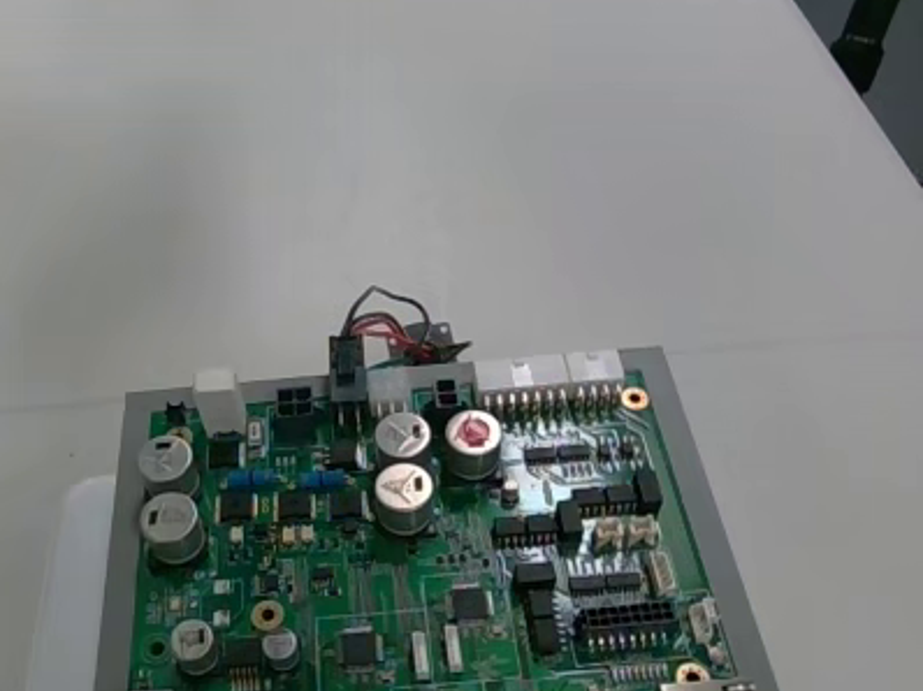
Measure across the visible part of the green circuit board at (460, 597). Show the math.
Actual span ≈ 17.0 cm
Edges: (135, 621), (706, 580)
Span in pixels = √((706 − 135)² + (621 − 580)²) = 572 px
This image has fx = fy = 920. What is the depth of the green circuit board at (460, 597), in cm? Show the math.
Distance from the camera = focal length × actual span / span in pixels = 920 × 17.0 / 572 = 27.3 cm
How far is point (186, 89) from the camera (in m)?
0.700
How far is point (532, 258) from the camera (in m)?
0.561
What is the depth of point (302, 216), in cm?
59.9
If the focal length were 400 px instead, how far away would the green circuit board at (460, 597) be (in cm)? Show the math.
Distance from the camera = focal length × actual span / span in pixels = 400 × 17.0 / 572 = 11.9 cm
